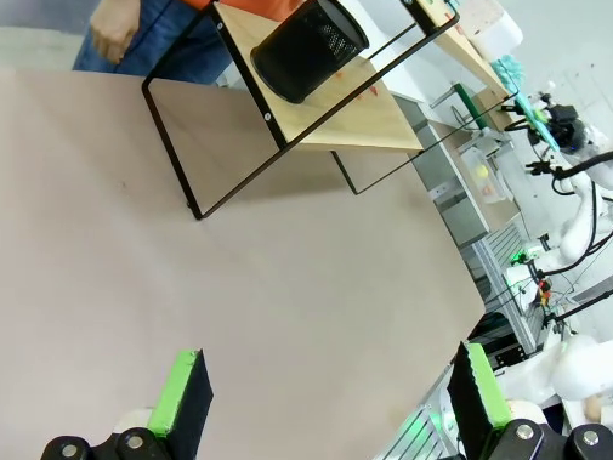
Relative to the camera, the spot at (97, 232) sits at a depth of 16 in.
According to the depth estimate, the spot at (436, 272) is 41 in from the camera.
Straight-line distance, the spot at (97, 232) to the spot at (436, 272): 32 in.
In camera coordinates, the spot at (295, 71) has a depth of 17 in.
